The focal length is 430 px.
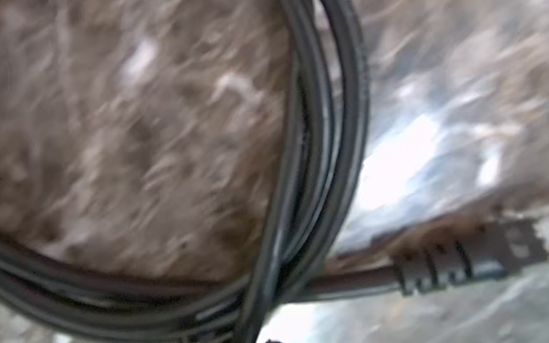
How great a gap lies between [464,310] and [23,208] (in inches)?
4.27

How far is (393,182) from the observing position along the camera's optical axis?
0.337 ft

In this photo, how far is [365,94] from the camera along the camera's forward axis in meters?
0.086

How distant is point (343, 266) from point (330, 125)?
3.6 cm

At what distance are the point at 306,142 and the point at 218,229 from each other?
0.029 metres

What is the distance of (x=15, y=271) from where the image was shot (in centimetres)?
9.0

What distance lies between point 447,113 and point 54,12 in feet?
0.287

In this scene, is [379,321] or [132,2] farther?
[379,321]

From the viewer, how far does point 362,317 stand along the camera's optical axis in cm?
11.3

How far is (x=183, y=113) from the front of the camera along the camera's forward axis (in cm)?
9.1

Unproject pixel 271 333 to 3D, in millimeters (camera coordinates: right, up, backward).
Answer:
(-1, -37, -111)

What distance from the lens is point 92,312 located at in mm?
97

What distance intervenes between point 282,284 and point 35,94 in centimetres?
6.7

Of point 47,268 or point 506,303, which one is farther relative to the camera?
point 506,303

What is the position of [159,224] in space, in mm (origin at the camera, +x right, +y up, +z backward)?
(-27, -11, -99)

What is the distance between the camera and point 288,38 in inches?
3.52

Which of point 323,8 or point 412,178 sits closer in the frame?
point 323,8

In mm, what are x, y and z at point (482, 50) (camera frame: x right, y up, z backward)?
(45, 25, -96)

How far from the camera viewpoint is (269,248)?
93 millimetres

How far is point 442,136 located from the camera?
0.101 metres

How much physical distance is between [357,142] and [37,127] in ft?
0.224
